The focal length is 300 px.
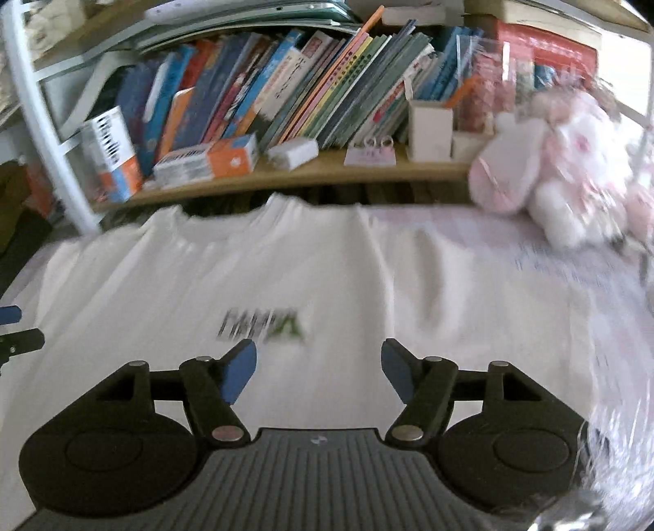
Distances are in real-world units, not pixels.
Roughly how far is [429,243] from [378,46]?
10.20 inches

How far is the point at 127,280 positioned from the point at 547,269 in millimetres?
472

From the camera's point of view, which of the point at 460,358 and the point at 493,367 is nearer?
the point at 493,367

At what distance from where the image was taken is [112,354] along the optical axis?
241 millimetres

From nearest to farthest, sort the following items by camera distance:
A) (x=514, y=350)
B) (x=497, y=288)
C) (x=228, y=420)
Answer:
(x=228, y=420) → (x=514, y=350) → (x=497, y=288)

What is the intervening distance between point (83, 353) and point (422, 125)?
18.19 inches

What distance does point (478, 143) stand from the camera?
1.060ft

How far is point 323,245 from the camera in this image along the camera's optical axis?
0.305 meters

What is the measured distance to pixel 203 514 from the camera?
34 millimetres

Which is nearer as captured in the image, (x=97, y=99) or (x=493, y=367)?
(x=493, y=367)

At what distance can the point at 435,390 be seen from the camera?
0.072m

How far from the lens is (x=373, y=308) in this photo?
0.243m

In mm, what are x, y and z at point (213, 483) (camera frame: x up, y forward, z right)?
(-36, 42, -18)

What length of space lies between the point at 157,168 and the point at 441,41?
0.432 metres

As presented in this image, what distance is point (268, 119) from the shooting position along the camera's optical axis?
0.392 metres

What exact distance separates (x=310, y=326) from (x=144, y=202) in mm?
341

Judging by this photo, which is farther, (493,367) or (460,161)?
(460,161)

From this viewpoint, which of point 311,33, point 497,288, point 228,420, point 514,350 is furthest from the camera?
point 311,33

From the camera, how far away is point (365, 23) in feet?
0.935

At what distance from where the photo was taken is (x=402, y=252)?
11.14 inches

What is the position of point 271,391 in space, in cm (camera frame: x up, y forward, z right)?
(-8.5, 20.6, -3.3)

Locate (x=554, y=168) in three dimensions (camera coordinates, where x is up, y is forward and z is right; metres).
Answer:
(0.111, 0.237, 0.251)

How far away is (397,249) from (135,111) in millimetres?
437
